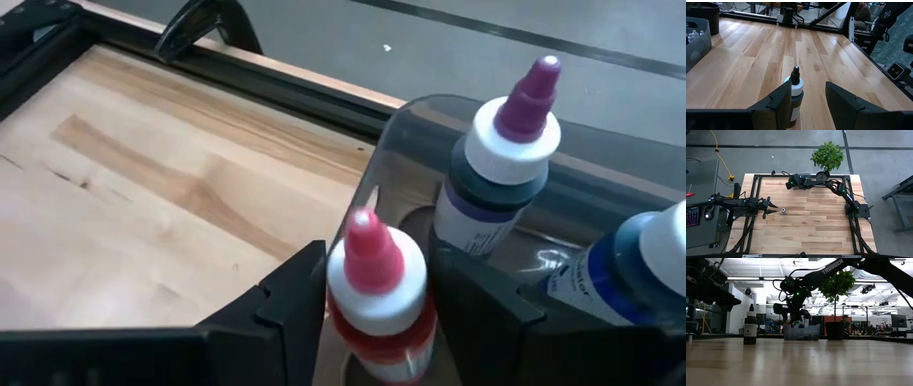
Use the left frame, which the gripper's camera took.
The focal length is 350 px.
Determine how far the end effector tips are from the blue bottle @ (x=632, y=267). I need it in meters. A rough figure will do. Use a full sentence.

The blue bottle @ (x=632, y=267) sits 0.08 meters from the gripper's fingertips.

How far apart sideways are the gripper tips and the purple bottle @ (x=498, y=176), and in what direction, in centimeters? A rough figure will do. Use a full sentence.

I need to move sideways to line up with the purple bottle @ (x=498, y=176), and the move is 4 centimeters right.

